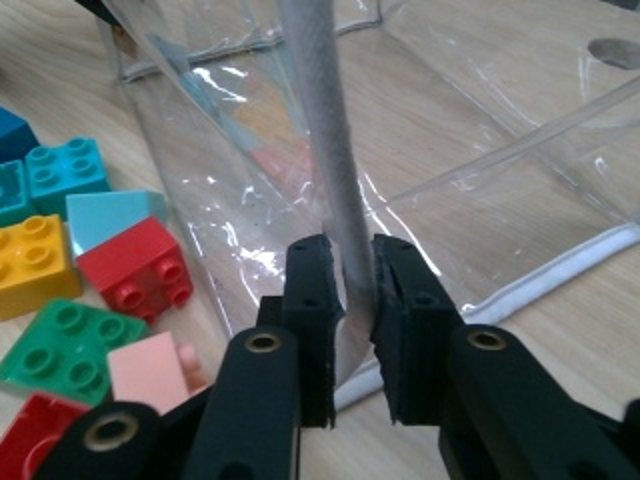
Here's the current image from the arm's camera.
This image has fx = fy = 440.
the spot at pixel <271, 185> camera distance (inches): 9
further back: the spot at pixel <259, 107> or the spot at pixel <409, 261>: spot at pixel <259, 107>
camera range to the spot at pixel <541, 113> (inches): 11
the spot at pixel <175, 131> distance to camera (inches): 10
distance camera to the spot at pixel <147, 95> (inches): 11
